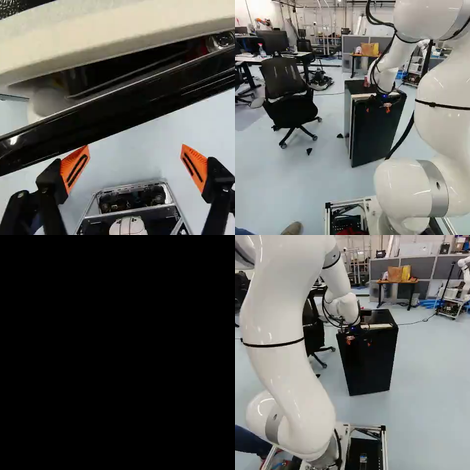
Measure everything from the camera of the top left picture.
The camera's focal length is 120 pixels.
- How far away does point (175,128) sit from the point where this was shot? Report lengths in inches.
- It's 33.6 inches away.
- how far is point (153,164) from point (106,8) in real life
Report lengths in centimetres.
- ~94.8 centimetres
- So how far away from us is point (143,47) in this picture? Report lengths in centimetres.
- About 12.1 centimetres.
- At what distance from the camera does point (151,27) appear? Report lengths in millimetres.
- I'd say 104 millimetres.
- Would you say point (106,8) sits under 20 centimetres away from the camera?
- yes
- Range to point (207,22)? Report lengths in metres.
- 0.099 metres or so.
